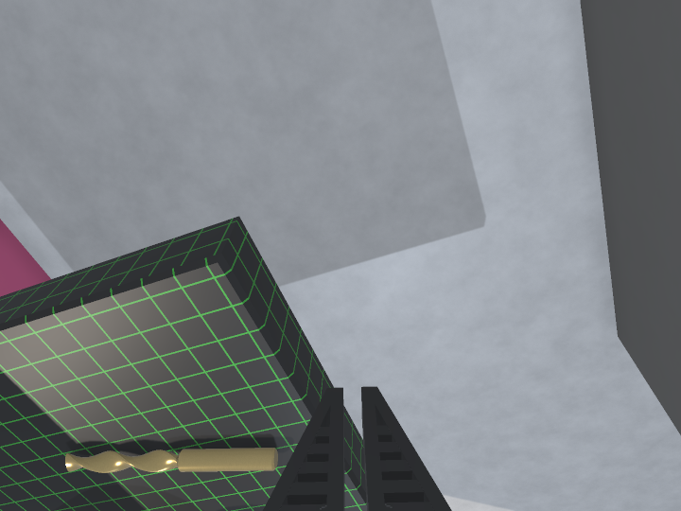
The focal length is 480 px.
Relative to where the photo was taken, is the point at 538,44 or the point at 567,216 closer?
the point at 538,44

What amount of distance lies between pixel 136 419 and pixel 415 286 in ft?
2.476

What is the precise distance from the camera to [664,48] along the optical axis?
18.94 inches

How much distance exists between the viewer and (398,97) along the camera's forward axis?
73.6 centimetres

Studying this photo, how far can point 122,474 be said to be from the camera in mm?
228

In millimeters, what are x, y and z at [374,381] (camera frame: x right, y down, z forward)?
(75, 280, 1070)

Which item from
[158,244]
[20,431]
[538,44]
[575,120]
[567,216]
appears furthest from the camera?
[567,216]

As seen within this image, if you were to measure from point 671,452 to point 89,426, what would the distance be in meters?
1.357

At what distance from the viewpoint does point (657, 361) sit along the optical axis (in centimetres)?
77.4

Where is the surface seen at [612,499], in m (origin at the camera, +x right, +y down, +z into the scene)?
(0.711, 0.636, 1.259)

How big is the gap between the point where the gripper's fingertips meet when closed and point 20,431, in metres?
0.166

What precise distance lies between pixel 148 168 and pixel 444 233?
0.523 metres

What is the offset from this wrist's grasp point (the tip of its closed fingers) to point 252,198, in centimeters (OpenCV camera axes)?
(-15.8, -14.4, 69.6)

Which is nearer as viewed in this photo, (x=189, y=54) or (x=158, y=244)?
(x=158, y=244)

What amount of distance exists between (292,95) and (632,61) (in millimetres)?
451

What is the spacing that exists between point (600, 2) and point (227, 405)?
0.657 m

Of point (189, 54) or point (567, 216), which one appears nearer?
point (189, 54)

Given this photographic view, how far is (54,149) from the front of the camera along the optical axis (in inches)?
31.90

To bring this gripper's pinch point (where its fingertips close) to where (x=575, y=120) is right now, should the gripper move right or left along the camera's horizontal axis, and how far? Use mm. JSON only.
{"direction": "right", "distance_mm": 357}

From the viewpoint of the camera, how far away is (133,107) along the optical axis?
2.507ft

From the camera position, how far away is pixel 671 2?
446 mm

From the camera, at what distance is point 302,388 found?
0.632 feet

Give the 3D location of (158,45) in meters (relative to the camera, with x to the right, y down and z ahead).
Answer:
(-0.269, -0.310, 0.713)

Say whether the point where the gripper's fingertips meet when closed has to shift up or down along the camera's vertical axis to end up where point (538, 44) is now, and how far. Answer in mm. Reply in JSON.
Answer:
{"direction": "up", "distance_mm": 343}

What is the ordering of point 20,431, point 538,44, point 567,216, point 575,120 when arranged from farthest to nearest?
point 567,216
point 575,120
point 538,44
point 20,431

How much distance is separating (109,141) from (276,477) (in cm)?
73.4

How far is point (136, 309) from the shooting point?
0.172 m
